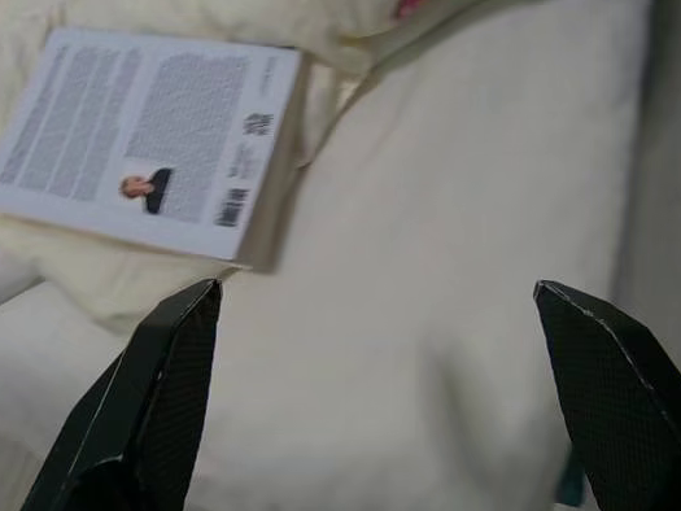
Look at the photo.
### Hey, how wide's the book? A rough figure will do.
Around 137 mm, I'd say.

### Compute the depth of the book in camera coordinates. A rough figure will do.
I'd say 331 mm.

